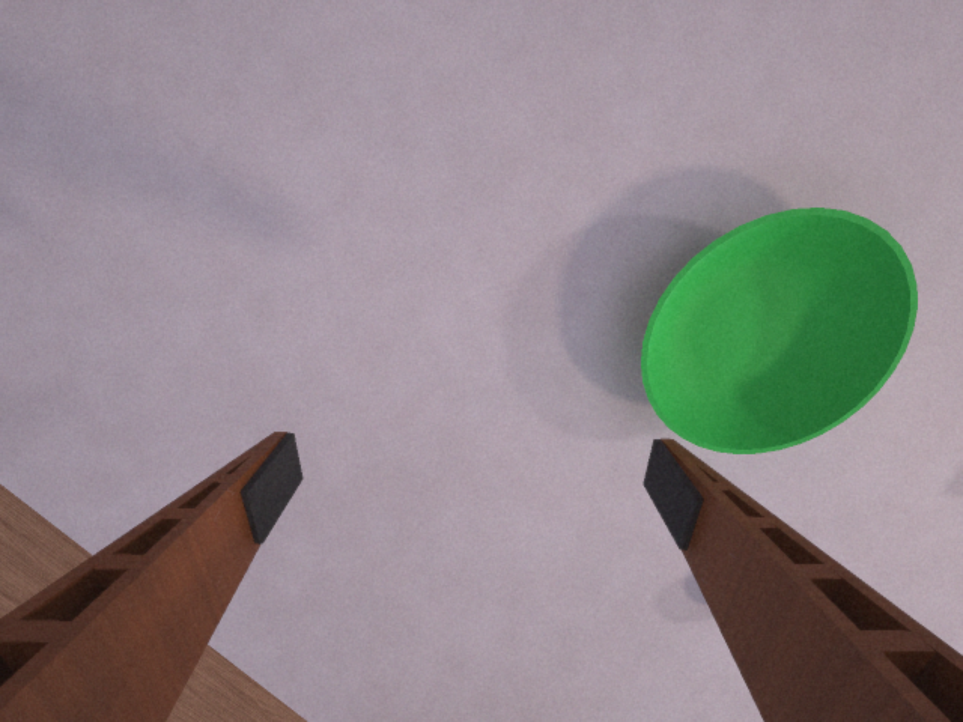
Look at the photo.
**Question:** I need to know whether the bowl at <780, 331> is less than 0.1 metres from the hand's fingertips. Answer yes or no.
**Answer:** no

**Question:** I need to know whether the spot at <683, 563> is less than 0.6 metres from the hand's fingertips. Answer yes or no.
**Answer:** yes

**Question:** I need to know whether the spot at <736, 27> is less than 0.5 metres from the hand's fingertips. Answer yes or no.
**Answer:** yes

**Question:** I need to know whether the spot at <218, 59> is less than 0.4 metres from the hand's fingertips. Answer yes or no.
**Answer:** yes

